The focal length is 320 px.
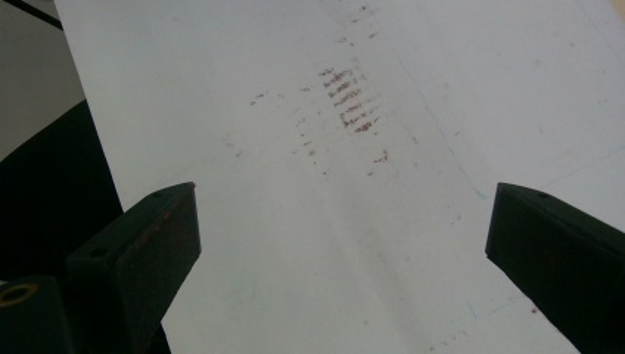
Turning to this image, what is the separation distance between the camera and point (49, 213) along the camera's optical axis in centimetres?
39.7

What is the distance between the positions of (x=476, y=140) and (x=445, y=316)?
15.6 centimetres

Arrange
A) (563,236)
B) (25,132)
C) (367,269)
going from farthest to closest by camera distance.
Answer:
(25,132)
(367,269)
(563,236)

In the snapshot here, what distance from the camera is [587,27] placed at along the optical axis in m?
0.30

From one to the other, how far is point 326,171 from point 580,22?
28.2 centimetres

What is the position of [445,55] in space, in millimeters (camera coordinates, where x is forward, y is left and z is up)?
(307, -129, 116)

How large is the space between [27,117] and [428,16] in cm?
133.3

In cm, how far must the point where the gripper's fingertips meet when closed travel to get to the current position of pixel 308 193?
18.0

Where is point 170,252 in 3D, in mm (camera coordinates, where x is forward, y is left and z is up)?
(78, 34, -19)

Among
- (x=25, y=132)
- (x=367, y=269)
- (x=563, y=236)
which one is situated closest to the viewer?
(x=563, y=236)

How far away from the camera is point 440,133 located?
294 millimetres

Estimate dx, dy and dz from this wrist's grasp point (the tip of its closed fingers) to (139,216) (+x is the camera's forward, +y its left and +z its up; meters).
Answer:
(-0.039, 0.048, -0.003)

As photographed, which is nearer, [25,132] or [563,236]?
[563,236]

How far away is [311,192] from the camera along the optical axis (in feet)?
0.96

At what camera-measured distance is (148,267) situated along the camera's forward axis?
0.07 m

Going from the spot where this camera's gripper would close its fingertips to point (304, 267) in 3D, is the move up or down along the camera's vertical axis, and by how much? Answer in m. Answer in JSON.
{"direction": "down", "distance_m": 0.073}

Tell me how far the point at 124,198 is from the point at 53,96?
1.10 m

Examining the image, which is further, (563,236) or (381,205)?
(381,205)

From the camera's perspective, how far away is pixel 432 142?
29.3cm

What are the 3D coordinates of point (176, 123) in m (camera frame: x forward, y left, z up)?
(0.313, 0.133, 0.052)

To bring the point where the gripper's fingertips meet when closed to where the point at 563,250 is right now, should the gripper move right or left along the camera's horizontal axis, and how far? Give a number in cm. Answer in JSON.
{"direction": "right", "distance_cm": 4.7}

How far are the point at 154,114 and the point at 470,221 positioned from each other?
0.31 metres

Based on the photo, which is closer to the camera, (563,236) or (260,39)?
(563,236)

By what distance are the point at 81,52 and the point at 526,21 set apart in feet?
1.48

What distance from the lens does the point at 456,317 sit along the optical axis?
0.27 m

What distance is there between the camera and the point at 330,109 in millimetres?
304

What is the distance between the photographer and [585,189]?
0.908ft
